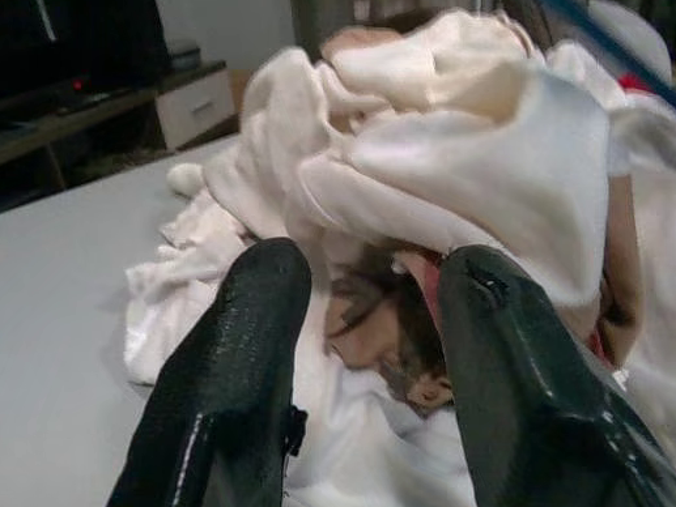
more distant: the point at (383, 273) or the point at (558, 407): the point at (383, 273)
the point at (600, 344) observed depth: 18 centimeters
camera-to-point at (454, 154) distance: 18 centimeters
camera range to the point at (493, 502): 7 centimeters
